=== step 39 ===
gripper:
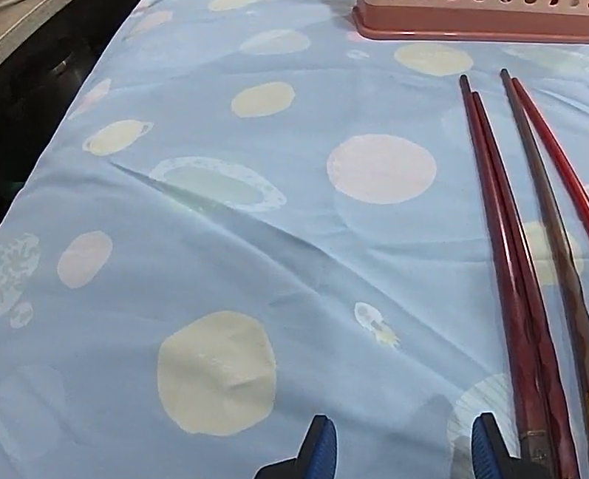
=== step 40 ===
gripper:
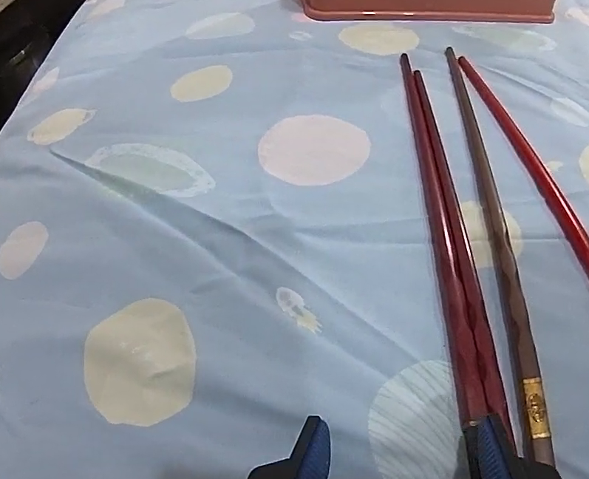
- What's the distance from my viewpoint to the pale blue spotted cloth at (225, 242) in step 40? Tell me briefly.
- About 17.1cm from the camera.
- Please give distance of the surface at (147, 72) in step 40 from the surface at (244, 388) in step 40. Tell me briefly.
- They're about 20.3cm apart.
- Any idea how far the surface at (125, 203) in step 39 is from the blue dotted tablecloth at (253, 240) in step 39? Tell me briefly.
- About 7.4cm apart.
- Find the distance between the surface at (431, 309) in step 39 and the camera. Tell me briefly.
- It's about 15.3cm away.
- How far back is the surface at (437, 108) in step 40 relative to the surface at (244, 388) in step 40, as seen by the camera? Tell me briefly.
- Looks like 7.3cm.
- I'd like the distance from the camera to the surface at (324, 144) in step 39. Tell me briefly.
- The surface at (324, 144) in step 39 sits about 21.4cm away.
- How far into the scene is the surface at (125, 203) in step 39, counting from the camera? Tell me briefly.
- The camera is 21.0cm from the surface at (125, 203) in step 39.
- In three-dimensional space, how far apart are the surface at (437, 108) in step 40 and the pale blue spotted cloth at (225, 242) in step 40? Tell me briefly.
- That's roughly 12.1cm.
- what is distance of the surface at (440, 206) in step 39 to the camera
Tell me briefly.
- Looks like 18.2cm.
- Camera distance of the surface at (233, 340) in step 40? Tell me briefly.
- 14.6cm, roughly.
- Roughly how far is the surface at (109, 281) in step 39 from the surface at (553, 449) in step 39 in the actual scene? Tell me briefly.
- It's about 18.0cm.
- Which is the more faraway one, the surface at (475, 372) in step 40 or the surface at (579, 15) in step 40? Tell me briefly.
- The surface at (579, 15) in step 40, by depth.
